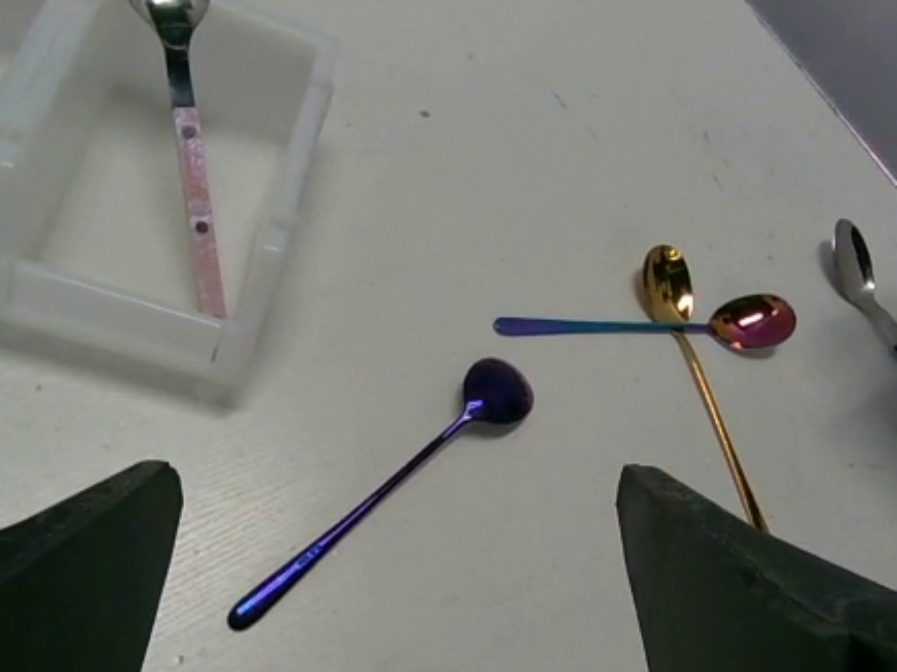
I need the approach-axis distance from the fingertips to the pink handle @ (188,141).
25.5 centimeters.
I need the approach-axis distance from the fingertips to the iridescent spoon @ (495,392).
19.3 centimeters.
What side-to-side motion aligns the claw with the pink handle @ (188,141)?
Left by 10.9 centimeters.
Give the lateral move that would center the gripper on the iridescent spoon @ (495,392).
Right by 4.2 centimeters.
